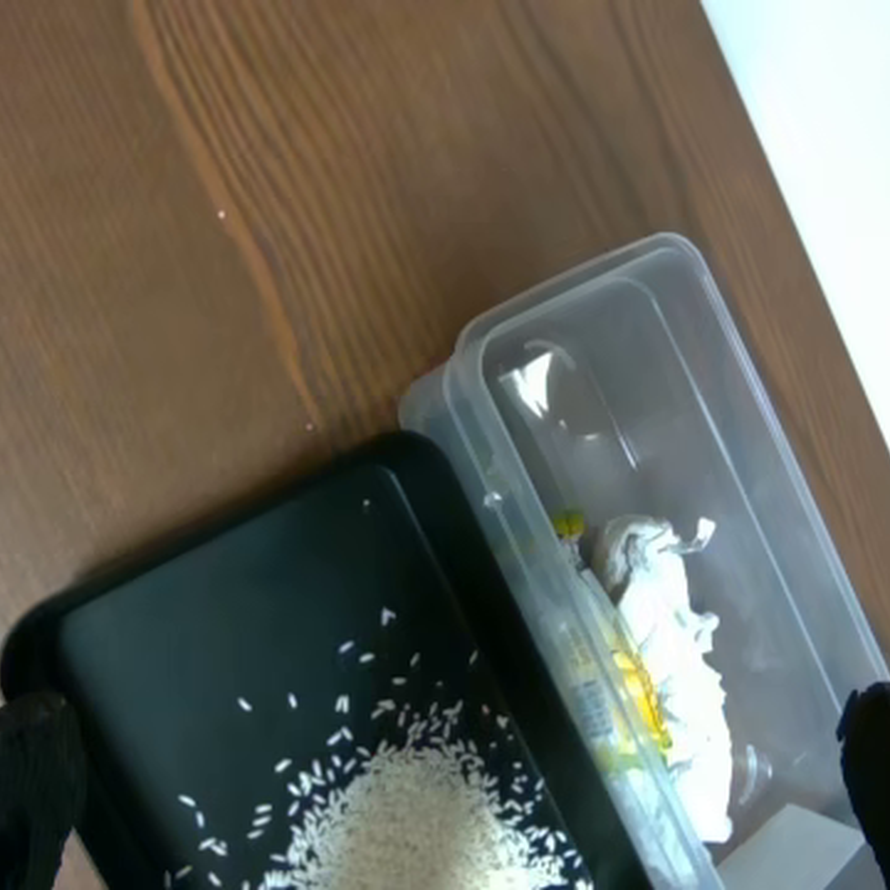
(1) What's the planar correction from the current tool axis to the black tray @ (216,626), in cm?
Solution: 10.0 left / 14.4 down
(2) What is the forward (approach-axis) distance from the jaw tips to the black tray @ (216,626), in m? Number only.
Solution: 0.198
